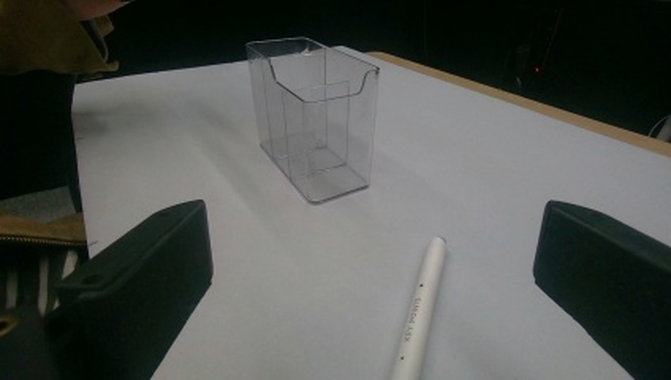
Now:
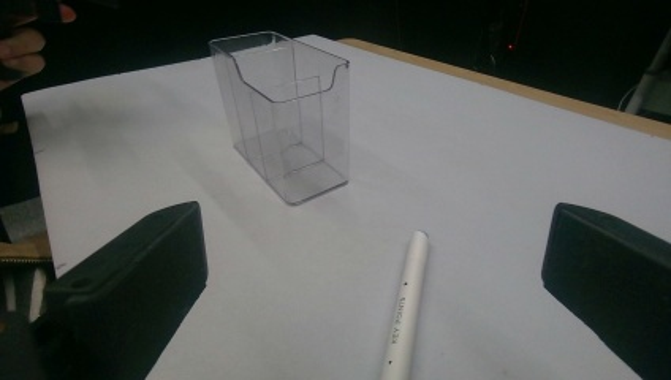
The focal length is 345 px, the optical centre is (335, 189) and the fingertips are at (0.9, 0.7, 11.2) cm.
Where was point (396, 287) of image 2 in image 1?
[411, 289]
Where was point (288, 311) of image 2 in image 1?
[305, 306]
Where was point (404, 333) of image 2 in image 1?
[417, 332]
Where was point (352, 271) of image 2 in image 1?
[368, 271]
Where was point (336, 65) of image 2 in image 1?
[366, 71]
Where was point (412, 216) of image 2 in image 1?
[429, 221]
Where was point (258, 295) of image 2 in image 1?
[276, 289]
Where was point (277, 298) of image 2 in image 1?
[295, 293]
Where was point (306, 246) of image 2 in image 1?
[325, 243]
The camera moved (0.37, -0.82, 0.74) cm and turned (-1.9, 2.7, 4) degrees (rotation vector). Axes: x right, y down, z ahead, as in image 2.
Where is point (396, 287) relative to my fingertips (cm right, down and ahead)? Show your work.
Same point in image 1: (411, 289)
Lens distortion: small
With the camera's turn undone = (411, 289) rotated by (1.9, -2.7, -4) degrees = (400, 271)
Parallax in y = 271 - 287 = -16 px
Pixels from centre = 271 - 189 = 82 px
Depth = (focal length · move down - pixels from centre · move ahead) / parallax = (345 · (-0.82) - 82 · 0.74) / (-16) = (-282.9 - 60.68) / (-16) = -343.58 / (-16) = 21.5 cm
Right of the camera = (x - centre x) · depth / focal length = (396 - 335) · 21.5 / 345 = 3.8 cm
Down from the camera = (y - centre y) · depth / focal length = (287 - 189) · 21.5 / 345 = 6.1 cm
From the fingertips = (right, down, depth) - fingertips = (3.8, 6.1, 21.5) - (0.9, 0.7, 11.2) = (2.9, 5.4, 10.3) cm
Between the fingers? no
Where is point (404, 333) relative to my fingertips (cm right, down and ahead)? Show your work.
Same point in image 1: (417, 332)
Lens distortion: small
With the camera's turn undone = (417, 332) rotated by (1.9, -2.7, -4) degrees = (408, 312)
Parallax in y = 312 - 333 = -21 px
Pixels from centre = 312 - 189 = 123 px
Depth = (focal length · move down - pixels from centre · move ahead) / parallax = (345 · (-0.82) - 123 · 0.74) / (-21) = (-282.9 - 91.02) / (-21) = -373.92 / (-21) = 17.8 cm
Right of the camera = (x - centre x) · depth / focal length = (404 - 335) · 17.8 / 345 = 3.6 cm
Down from the camera = (y - centre y) · depth / focal length = (333 - 189) · 17.8 / 345 = 7.4 cm
From the fingertips = (right, down, depth) - fingertips = (3.6, 7.4, 17.8) - (0.9, 0.7, 11.2) = (2.7, 6.7, 6.6) cm
Between the fingers? no
